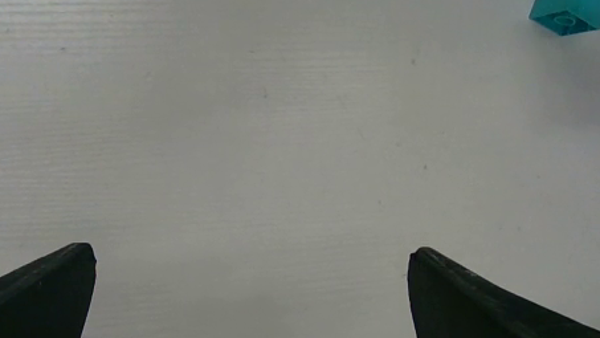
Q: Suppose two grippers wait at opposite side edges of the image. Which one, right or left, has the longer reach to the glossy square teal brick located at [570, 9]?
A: left
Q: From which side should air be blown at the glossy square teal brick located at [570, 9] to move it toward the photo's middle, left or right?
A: right
